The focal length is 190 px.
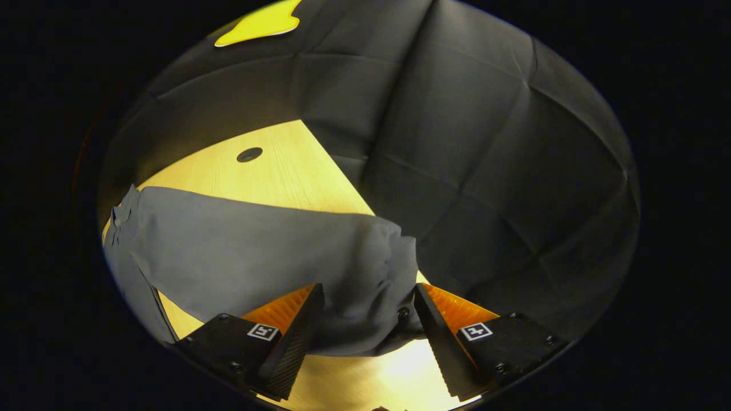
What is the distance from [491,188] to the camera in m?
0.383

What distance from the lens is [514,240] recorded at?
385 mm

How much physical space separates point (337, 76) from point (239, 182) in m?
0.354

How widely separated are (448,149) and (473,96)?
17.2 cm

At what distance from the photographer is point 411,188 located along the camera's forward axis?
0.491 metres

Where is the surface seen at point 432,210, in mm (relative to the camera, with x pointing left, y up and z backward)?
(-187, -1, -501)

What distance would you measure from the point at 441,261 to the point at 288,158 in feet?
1.876

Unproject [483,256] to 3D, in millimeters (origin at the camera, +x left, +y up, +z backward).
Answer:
(-360, -163, -467)

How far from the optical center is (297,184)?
0.831ft

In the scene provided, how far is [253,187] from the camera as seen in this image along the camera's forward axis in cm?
23.9

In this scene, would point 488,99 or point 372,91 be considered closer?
point 488,99

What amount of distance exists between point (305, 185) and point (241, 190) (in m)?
0.106

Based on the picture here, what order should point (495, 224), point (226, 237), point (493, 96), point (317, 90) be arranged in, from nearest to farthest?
point (226, 237) → point (493, 96) → point (317, 90) → point (495, 224)

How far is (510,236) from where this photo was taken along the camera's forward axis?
1.282 feet

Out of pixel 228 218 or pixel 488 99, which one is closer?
pixel 228 218

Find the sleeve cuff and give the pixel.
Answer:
(371, 274)

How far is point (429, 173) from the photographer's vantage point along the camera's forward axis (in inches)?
17.52

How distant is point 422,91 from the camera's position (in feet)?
1.095
